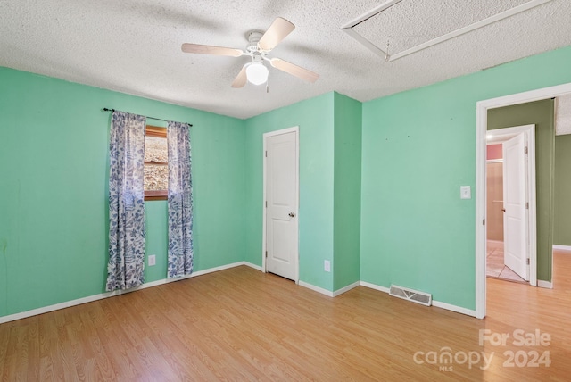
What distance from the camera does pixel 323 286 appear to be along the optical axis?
321 cm

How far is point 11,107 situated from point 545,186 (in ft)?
20.6

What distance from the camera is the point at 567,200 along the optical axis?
5.46m

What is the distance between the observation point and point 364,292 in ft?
10.7

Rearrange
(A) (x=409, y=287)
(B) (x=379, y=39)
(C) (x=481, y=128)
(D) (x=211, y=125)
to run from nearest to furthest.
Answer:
(B) (x=379, y=39) → (C) (x=481, y=128) → (A) (x=409, y=287) → (D) (x=211, y=125)

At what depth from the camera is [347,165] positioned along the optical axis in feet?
10.9

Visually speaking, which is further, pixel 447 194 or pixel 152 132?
pixel 152 132

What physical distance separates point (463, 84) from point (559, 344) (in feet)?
8.13

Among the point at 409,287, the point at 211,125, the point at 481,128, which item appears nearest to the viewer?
the point at 481,128

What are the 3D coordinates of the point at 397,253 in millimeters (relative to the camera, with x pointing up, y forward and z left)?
(-782, 3160, -1392)

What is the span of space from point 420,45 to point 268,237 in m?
3.06

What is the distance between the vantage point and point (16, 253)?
100 inches

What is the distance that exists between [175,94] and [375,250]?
10.8 feet

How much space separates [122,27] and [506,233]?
5.58 meters

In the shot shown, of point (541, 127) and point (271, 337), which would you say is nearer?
point (271, 337)

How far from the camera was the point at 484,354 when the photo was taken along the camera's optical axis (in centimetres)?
199

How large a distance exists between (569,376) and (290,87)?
3371 mm

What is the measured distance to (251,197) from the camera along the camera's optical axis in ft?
14.3

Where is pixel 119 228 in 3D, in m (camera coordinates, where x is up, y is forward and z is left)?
(-0.46, 3.07, 2.01)

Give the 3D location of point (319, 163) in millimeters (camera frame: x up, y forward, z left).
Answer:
(349, 3264, -441)

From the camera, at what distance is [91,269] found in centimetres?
296

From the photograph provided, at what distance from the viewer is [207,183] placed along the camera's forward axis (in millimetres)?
3979

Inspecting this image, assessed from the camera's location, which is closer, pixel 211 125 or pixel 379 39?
pixel 379 39
